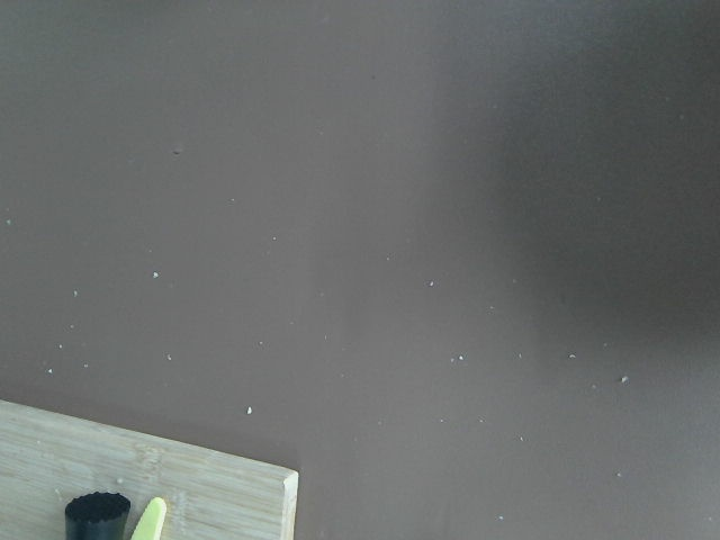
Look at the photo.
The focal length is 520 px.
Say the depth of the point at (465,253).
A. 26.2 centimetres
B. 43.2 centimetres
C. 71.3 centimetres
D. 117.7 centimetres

A.

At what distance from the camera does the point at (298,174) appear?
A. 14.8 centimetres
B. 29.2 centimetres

B.

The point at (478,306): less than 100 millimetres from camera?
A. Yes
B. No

B.

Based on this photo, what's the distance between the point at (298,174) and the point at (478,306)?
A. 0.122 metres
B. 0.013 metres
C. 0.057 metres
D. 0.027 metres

A.

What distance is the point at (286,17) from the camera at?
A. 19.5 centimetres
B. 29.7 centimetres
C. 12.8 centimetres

B.

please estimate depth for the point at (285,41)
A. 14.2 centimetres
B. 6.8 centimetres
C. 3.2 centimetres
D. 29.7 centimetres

D.

